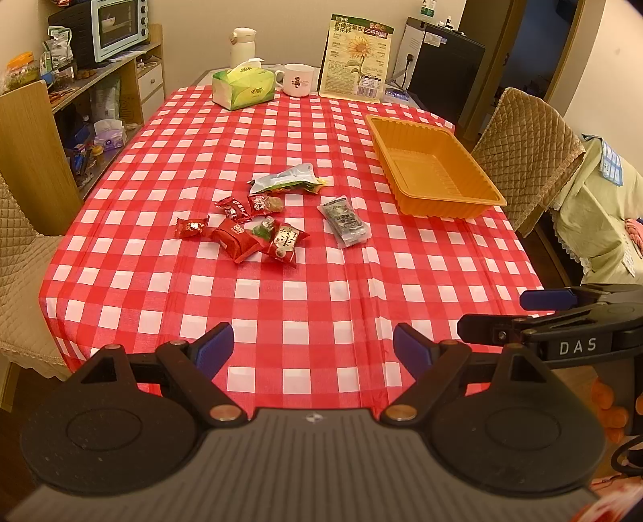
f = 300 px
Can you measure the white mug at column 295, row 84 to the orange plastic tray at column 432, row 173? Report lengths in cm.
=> approx. 43.9 cm
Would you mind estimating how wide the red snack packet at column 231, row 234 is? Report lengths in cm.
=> approx. 3.7 cm
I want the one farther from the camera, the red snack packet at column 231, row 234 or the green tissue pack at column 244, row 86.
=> the green tissue pack
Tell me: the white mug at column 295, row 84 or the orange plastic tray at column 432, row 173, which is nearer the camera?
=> the orange plastic tray
